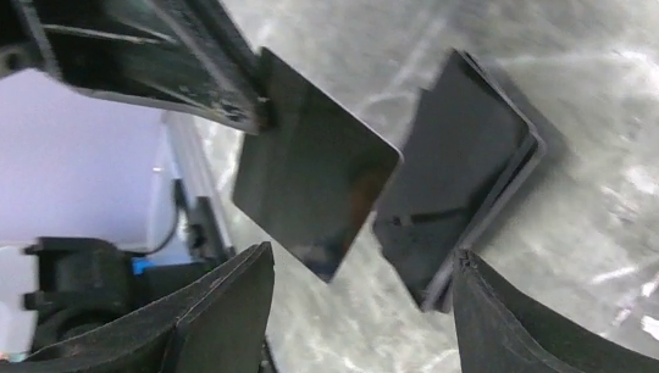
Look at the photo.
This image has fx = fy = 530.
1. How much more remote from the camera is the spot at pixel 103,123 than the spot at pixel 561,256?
Roughly 50.2 centimetres
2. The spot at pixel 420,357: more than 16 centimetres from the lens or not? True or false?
True
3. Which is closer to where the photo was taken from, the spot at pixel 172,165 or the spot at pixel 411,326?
The spot at pixel 411,326
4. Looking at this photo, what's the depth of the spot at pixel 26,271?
Roughly 39.9 centimetres
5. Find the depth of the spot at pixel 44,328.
Roughly 39.1 centimetres
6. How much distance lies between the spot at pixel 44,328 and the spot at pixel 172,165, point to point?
Roughly 29.8 centimetres
